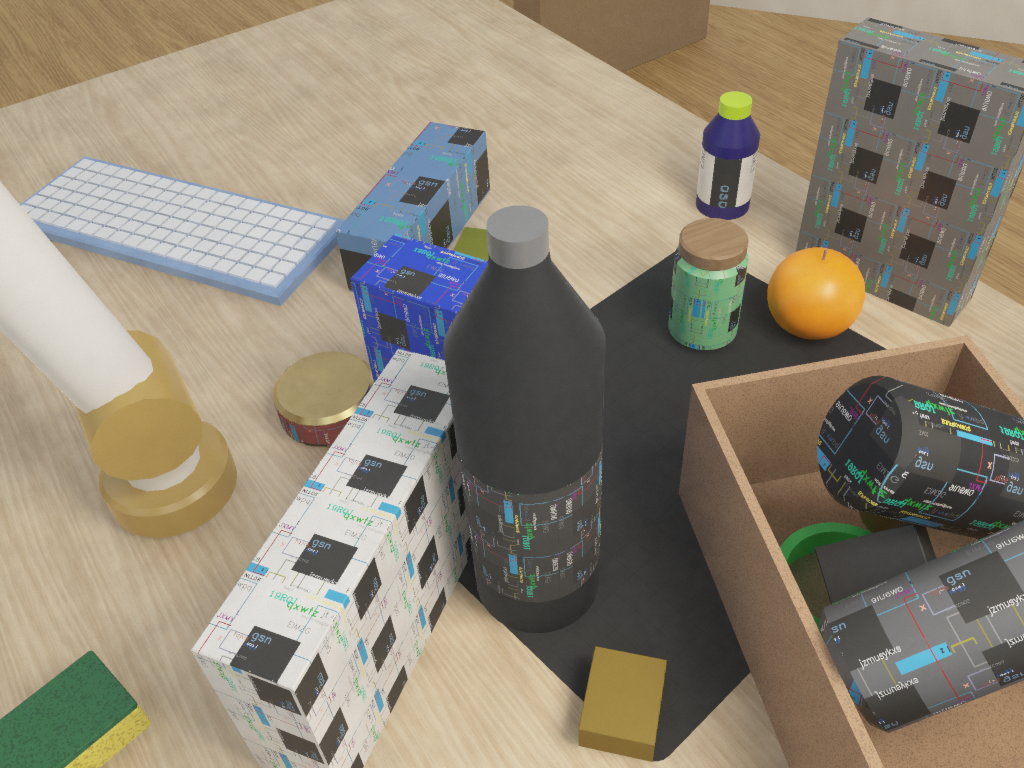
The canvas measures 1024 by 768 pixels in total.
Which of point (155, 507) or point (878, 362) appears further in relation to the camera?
point (155, 507)

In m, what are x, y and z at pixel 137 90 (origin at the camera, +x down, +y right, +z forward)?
(-0.379, -0.484, 1.220)

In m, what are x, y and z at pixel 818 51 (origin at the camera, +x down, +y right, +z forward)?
(-0.936, 0.863, 2.657)

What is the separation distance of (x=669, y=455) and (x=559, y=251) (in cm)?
28.0

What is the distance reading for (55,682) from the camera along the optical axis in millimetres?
605

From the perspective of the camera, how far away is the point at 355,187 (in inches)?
40.90

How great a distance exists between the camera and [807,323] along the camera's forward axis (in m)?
0.795

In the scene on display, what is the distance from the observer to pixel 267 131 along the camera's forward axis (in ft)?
3.713

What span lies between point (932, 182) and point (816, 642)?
0.440 metres

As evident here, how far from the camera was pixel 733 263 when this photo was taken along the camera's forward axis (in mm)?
762

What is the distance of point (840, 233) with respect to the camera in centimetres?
85.6

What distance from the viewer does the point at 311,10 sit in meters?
1.361

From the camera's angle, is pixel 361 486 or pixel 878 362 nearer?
pixel 361 486

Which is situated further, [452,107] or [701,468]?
[452,107]

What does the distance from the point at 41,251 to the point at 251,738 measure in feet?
1.031

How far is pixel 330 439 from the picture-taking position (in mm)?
765

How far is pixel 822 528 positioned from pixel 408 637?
29.6cm

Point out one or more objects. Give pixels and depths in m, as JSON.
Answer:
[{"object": "bottle", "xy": [529, 429], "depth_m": 0.496}, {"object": "box", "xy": [347, 581], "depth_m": 0.509}]
